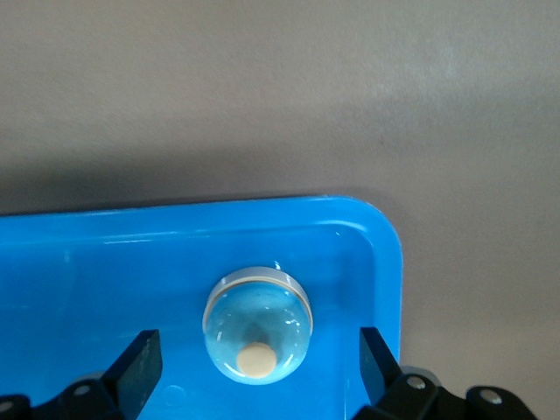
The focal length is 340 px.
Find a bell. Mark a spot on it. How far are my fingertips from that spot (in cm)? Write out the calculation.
Where the fingertips would meet: pixel (259, 334), depth ~ 16.4 cm
Bell: pixel (258, 325), depth ~ 17.4 cm
Ahead = object depth - fingertip depth = 17.4 - 16.4 = 1.0 cm
Right of the fingertips ~ -0.1 cm
Down from the fingertips ~ -0.1 cm
Distance = sqrt(ahead**2 + right**2 + down**2) = sqrt(1.0**2 + (-0.1)**2 + (-0.1)**2) = 1.0 cm
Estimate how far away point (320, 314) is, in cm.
21.1
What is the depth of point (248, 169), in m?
0.191
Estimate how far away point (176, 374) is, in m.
0.219
